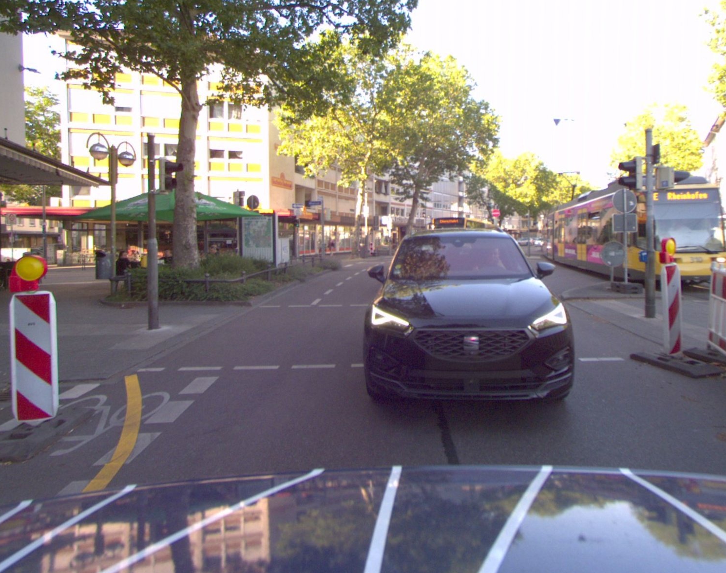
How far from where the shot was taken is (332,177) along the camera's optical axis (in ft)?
145

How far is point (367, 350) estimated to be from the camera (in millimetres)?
3639

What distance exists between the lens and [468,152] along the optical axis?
139ft

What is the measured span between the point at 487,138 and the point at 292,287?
31.4 metres

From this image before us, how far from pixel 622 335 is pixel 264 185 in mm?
28903

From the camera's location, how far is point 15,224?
2590 centimetres

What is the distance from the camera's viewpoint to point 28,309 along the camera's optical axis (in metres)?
11.3

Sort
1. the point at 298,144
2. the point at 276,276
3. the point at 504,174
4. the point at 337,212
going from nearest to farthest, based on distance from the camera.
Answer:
the point at 276,276, the point at 298,144, the point at 337,212, the point at 504,174

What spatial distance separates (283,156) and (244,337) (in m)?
28.9

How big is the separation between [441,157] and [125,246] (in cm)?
3028

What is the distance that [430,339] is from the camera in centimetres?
349

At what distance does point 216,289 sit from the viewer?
10.7 metres

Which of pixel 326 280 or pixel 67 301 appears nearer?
pixel 67 301

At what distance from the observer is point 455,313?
12.6 feet

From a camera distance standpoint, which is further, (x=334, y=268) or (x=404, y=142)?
(x=404, y=142)

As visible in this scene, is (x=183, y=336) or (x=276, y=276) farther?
(x=276, y=276)

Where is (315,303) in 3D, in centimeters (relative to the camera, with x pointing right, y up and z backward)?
(-115, -39, -1141)

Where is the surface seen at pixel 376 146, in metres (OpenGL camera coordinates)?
(1.02, 9.52, -29.30)

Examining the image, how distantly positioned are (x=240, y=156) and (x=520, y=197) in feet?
163

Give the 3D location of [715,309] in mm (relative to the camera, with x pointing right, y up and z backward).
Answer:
(4079, -269, -4848)

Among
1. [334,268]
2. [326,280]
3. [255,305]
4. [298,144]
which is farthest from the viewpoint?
[298,144]

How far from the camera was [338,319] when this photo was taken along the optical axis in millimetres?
9270

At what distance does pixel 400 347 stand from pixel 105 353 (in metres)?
5.46
